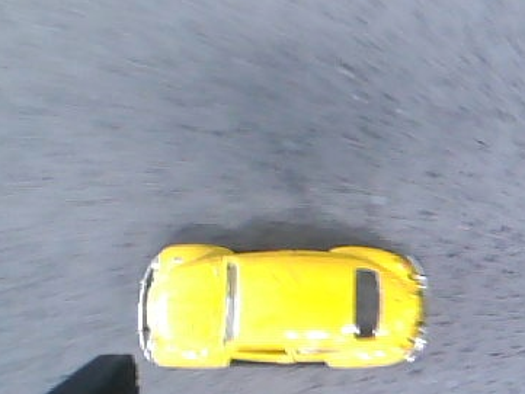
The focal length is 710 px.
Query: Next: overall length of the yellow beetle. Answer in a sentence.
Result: In the real world, the longest dimension of the yellow beetle is about 10.7 cm.
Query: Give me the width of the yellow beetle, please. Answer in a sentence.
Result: A gripper closing on the yellow beetle needs an opening of about 4.1 cm.
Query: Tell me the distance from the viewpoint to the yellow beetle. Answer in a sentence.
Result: In camera coordinates, the yellow beetle has a depth of 25.6 cm.
